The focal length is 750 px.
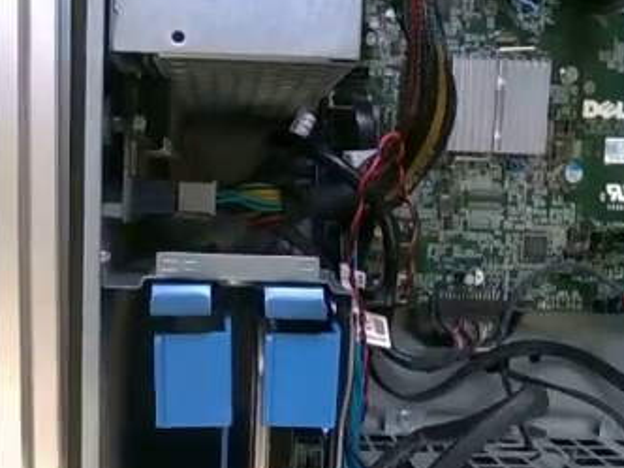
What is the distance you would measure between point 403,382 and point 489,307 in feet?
0.178

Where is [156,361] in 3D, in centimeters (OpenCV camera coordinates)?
(-4.2, 3.5, 19.8)

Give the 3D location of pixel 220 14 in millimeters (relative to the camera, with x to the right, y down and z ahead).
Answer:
(-23, -54, 187)

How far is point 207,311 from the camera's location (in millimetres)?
195

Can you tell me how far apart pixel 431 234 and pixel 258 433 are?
16.4 centimetres

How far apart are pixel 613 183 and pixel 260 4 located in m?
0.232

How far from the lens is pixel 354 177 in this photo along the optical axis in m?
0.262

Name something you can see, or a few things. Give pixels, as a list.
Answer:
- black disk wire (455,450)

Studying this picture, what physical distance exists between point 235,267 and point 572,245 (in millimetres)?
213

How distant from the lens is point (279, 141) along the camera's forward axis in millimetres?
300

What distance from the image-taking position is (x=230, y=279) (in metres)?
0.199

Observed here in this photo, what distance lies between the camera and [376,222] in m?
0.297

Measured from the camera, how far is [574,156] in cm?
35.7

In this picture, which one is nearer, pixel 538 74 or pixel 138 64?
pixel 138 64

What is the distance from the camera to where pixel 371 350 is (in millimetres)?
356

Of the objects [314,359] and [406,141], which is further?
[406,141]

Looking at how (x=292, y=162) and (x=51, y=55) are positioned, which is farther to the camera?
(x=51, y=55)

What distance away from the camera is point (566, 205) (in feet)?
1.176
